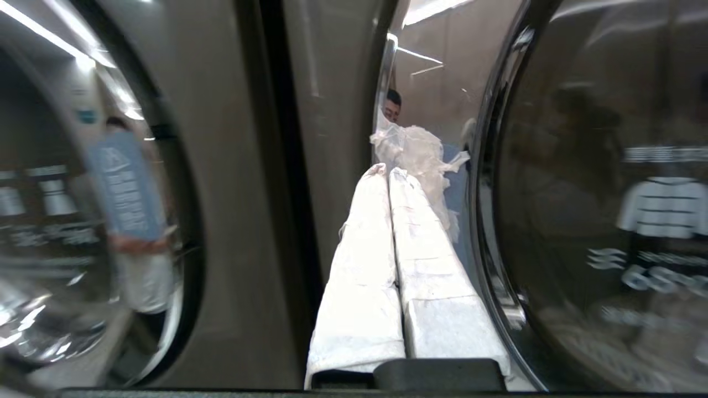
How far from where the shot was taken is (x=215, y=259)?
0.34 meters

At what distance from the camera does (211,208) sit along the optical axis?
325 millimetres

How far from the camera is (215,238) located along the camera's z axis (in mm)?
335

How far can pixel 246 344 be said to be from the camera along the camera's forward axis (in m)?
0.37

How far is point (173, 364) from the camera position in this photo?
0.38 meters

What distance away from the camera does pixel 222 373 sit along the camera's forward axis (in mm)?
382

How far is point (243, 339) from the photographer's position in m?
0.37

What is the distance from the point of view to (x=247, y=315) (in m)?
0.36

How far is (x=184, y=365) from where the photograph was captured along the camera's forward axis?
1.245 ft

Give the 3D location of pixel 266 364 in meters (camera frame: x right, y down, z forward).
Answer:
(-0.091, 0.171, 0.379)
